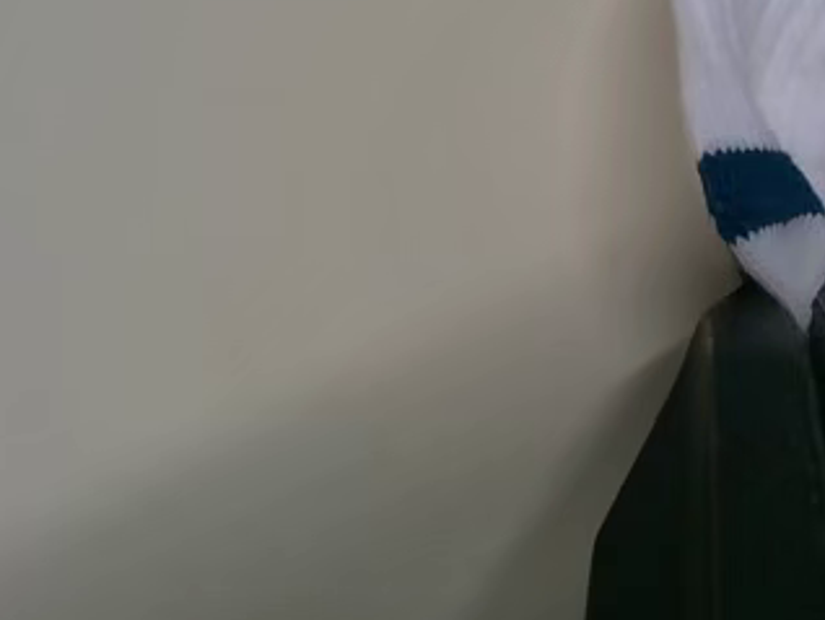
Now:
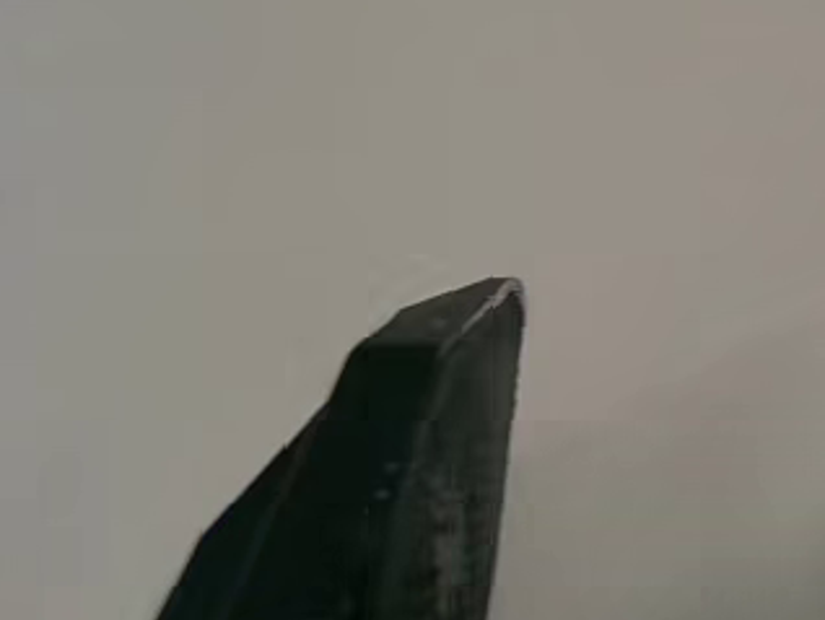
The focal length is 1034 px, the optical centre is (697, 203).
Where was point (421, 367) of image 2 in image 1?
on the gripper
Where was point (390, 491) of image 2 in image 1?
on the gripper
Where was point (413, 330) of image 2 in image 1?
on the gripper
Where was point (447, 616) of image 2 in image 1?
on the gripper
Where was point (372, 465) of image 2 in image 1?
on the gripper
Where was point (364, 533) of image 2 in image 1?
on the gripper
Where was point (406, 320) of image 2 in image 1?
on the gripper
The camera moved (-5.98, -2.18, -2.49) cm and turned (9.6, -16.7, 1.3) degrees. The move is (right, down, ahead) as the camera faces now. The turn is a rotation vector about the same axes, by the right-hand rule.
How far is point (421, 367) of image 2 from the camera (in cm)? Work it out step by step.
In image 1: it moves with the camera, so can't triangulate
Estimated depth ≈ 7.1 cm
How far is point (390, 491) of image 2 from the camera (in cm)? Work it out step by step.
In image 1: it moves with the camera, so can't triangulate
Estimated depth ≈ 6.1 cm
